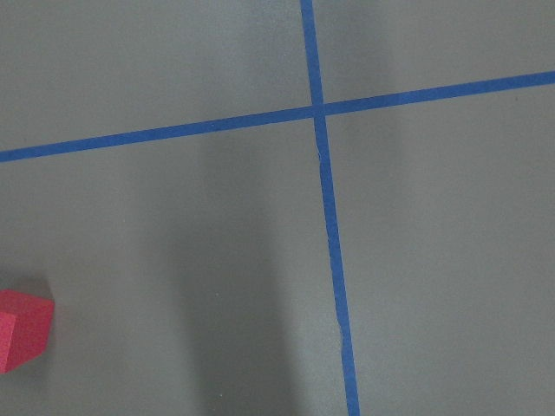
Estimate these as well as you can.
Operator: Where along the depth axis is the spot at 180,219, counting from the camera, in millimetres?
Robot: Roughly 357 millimetres
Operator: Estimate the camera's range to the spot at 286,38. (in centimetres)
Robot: Roughly 34.5 centimetres
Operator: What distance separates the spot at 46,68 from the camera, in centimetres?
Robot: Roughly 36.5 centimetres
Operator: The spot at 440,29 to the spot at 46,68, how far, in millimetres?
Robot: Roughly 350 millimetres
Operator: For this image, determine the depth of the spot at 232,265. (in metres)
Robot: Roughly 0.353 metres
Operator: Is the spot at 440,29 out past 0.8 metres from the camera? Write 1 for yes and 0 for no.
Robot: 0
